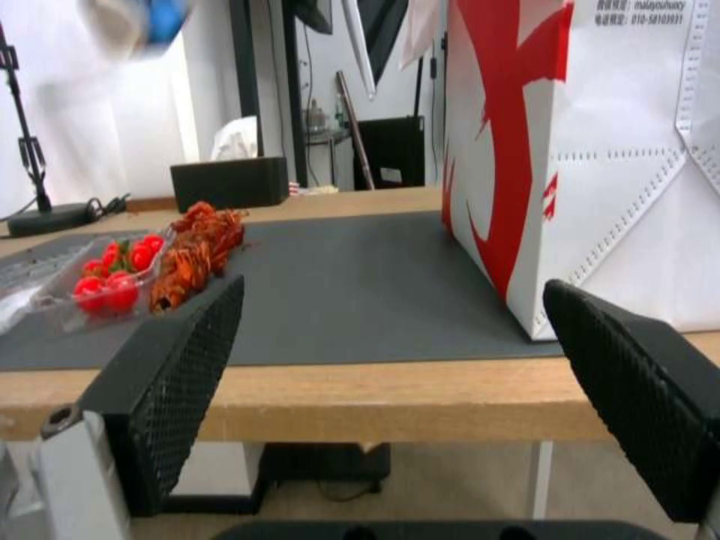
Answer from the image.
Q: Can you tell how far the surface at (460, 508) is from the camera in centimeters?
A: Depth: 110.9 cm.
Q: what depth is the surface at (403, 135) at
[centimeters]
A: Roughly 269.3 cm from the viewpoint.
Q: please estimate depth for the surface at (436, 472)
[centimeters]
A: Depth: 122.6 cm.
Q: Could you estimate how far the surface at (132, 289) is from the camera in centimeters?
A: 34.3 cm, roughly.
